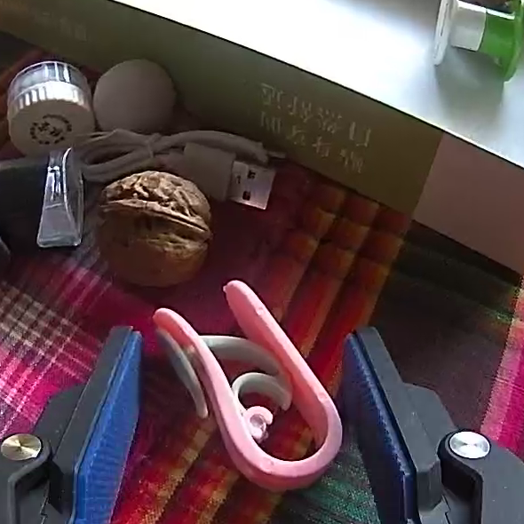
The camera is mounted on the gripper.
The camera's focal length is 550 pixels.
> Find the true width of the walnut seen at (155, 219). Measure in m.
0.028 m
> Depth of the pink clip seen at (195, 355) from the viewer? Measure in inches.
4.3 in
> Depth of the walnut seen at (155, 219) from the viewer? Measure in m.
0.127 m
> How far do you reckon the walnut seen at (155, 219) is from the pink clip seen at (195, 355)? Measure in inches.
1.3 in
